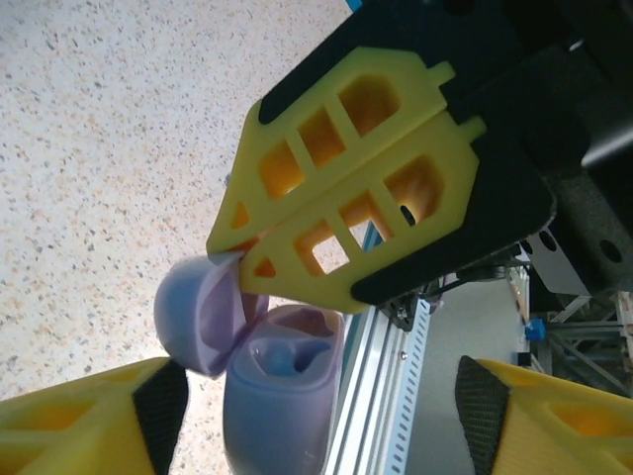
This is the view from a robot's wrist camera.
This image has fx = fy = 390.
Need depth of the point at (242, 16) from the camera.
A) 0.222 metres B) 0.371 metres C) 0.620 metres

B)

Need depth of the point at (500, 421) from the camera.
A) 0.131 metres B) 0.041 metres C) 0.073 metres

C)

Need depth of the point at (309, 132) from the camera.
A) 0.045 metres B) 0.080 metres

B)

